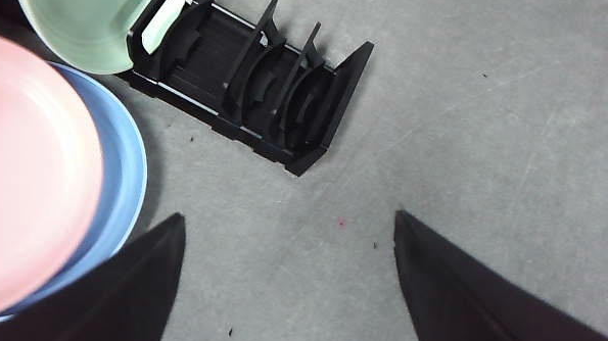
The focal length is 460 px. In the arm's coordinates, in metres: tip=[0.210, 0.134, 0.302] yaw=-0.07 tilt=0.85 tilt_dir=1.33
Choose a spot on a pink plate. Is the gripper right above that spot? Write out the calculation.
Pink plate: at (28, 141)
Spot straight below the gripper: (216, 307)
Error right in the picture ≈ -0.154 m
Error up in the picture ≈ 0.109 m
Picture right, in the arm's axes = (cos(yaw), sin(yaw)) = (cos(-0.07), sin(-0.07)) = (0.998, -0.070)
Picture up, in the arm's axes = (-sin(yaw), cos(yaw)) = (0.070, 0.998)
Move = error right * picture right + error up * picture up = -0.154 * (0.998, -0.070) + 0.109 * (0.070, 0.998) = (-0.146, 0.120) m
Goal = tip + move = (0.210, 0.134) + (-0.146, 0.120) = (0.064, 0.254) m
Distance to move = sqrt((-0.146)^2 + 0.120^2) = 0.189 m
Lined up (within 0.02 m)? 0.189 >= 0.02, so no
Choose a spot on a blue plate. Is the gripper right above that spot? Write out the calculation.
Blue plate: at (123, 148)
Spot straight below the gripper: (216, 307)
Error right in the picture ≈ -0.088 m
Error up in the picture ≈ 0.117 m
Picture right, in the arm's axes = (cos(yaw), sin(yaw)) = (cos(-0.07), sin(-0.07)) = (0.998, -0.070)
Picture up, in the arm's axes = (-sin(yaw), cos(yaw)) = (0.070, 0.998)
Move = error right * picture right + error up * picture up = -0.088 * (0.998, -0.070) + 0.117 * (0.070, 0.998) = (-0.080, 0.123) m
Goal = tip + move = (0.210, 0.134) + (-0.080, 0.123) = (0.130, 0.257) m
Distance to move = sqrt((-0.080)^2 + 0.123^2) = 0.147 m
Lined up (within 0.02 m)? 0.147 >= 0.02, so no
